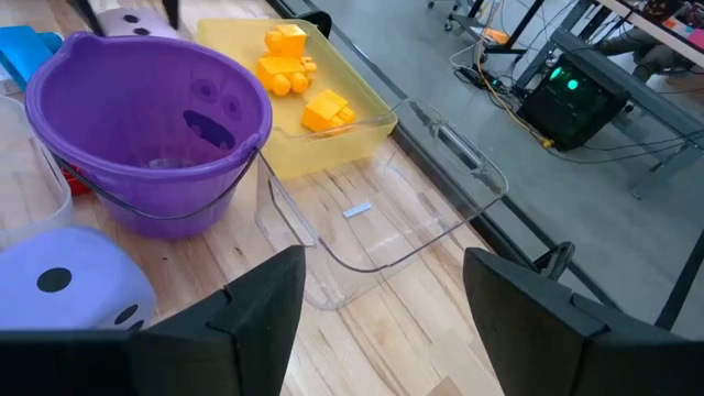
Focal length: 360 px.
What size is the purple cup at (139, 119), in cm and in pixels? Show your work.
Real size: about 16.3 cm
Opposite edges: (44, 62), (240, 180)
Apparent size = sqrt((240 - 44)^2 + (180 - 62)^2) = 229 px
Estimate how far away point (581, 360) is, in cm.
6.0
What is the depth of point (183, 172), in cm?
24.1
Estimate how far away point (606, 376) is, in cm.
5.4
